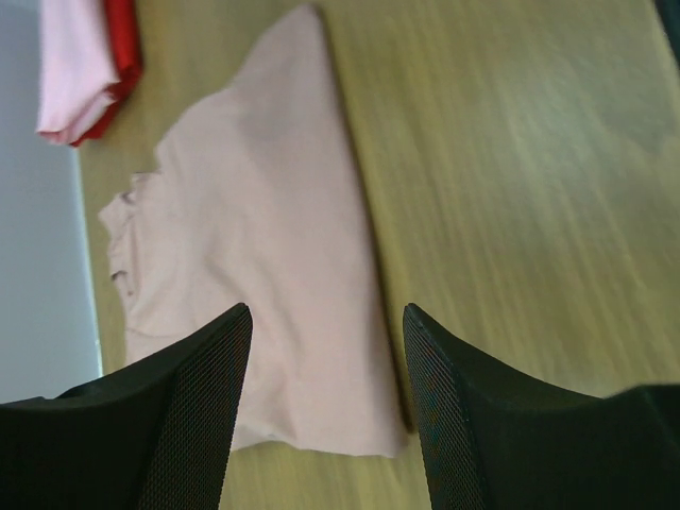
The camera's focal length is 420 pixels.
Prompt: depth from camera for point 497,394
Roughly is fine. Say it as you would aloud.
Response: Seventy millimetres.

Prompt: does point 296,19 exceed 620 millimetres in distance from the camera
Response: No.

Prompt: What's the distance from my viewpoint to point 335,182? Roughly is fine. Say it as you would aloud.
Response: Two hundred seventy-six millimetres.

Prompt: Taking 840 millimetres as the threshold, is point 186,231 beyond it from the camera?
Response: No.

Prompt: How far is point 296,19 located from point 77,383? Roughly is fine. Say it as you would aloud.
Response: Six hundred two millimetres.

